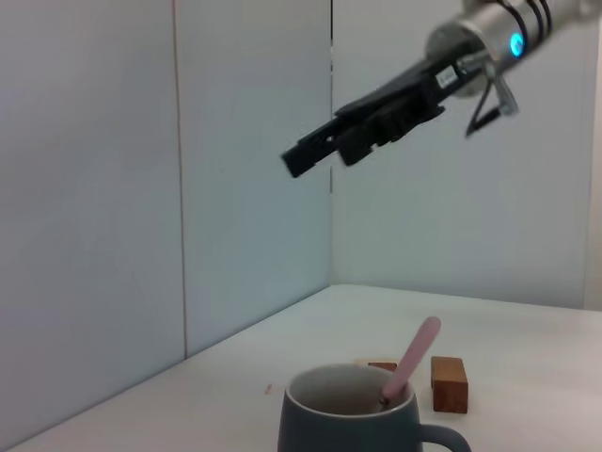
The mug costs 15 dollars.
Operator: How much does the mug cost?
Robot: 15 dollars
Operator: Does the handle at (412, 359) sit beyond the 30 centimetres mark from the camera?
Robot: yes
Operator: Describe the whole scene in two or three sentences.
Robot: A robot arm with a black gripper reaches in from the upper right over a white surface enclosed by pale panels. Below it is a dark mug with a pink-handled object standing in it. Small brown blocks lie on the surface behind the mug.
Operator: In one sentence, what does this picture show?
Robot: It shows a robot gripper above a white tabletop that holds a mug and some small brown blocks.
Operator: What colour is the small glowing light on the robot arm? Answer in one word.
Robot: Blue
